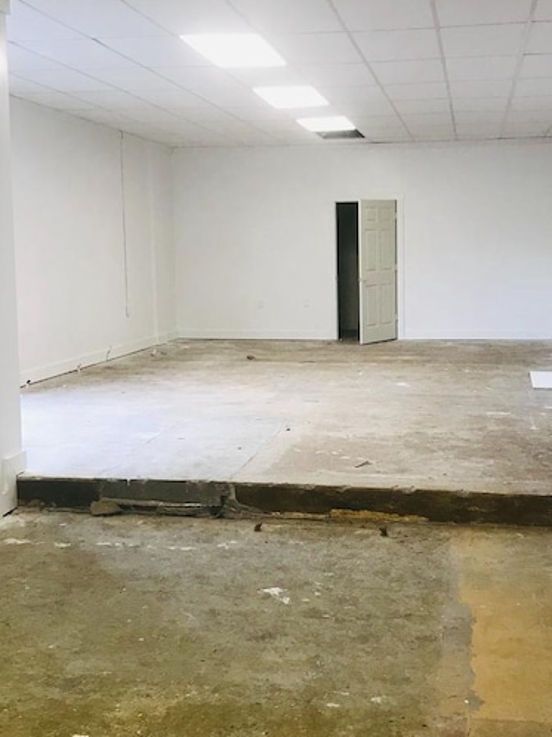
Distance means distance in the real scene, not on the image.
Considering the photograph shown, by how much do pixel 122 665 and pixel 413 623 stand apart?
44.3 inches

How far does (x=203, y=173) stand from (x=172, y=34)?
6434 mm

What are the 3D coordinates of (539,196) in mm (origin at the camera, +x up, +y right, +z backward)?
(2215, 3386, -11307)

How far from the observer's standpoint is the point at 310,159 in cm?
1182

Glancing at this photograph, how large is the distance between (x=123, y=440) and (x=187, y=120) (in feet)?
15.3

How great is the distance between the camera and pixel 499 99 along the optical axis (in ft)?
27.0

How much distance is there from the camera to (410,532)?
457 cm

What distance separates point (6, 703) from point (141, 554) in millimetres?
1434

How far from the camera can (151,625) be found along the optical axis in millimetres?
3543

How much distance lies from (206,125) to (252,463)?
5644 mm

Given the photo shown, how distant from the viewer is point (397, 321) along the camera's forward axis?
11903 millimetres

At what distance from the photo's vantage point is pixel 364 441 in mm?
5829

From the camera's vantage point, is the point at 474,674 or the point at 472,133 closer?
the point at 474,674

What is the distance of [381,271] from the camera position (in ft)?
37.7

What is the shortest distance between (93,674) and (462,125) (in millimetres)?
8263

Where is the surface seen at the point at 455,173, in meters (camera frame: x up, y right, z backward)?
(2.53, 2.33, -11.48)

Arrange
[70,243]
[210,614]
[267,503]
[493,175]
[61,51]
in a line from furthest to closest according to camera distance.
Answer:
[493,175] > [70,243] > [61,51] > [267,503] > [210,614]

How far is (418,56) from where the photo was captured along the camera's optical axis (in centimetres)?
636

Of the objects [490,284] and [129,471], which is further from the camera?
[490,284]

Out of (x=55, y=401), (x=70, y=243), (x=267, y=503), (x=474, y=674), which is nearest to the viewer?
(x=474, y=674)

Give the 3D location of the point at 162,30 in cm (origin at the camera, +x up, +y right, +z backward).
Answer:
(209, -70, -555)

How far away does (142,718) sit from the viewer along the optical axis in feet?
9.31

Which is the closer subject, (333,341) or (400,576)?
(400,576)
